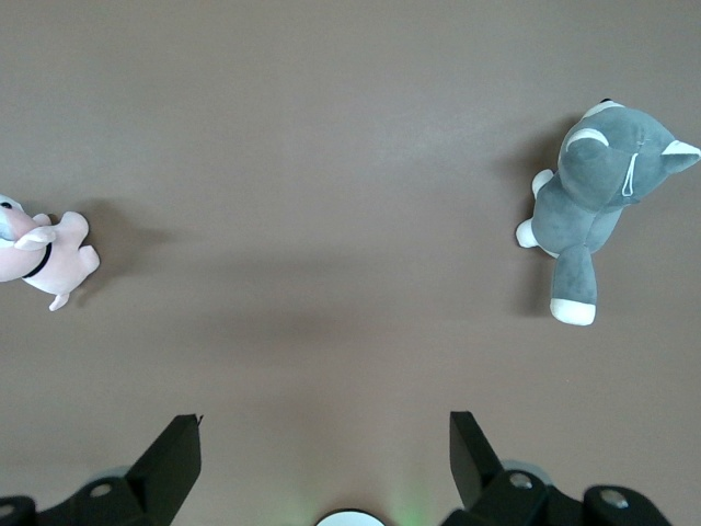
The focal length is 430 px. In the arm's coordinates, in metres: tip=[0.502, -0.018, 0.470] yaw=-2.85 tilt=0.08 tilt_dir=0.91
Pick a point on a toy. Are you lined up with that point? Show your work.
Toy: at (619, 153)
Where the gripper would land: (363, 253)
Error right in the image ≈ 0.280 m
Error up in the image ≈ 0.127 m
Image right, in the arm's axes = (cos(yaw), sin(yaw)) = (cos(-2.85), sin(-2.85)) = (-0.958, -0.287)
Image up, in the arm's axes = (-sin(yaw), cos(yaw)) = (0.287, -0.958)
Move = error right × image right + error up × image up = 0.280 × (-0.958, -0.287) + 0.127 × (0.287, -0.958) = (-0.232, -0.202) m
Target = tip + move = (0.502, -0.018) + (-0.232, -0.202) = (0.270, -0.220) m
Length of the move = √((-0.232)² + (-0.202)²) = 0.308 m
Lined up (within 0.02 m)? 0.308 ≥ 0.02, so no
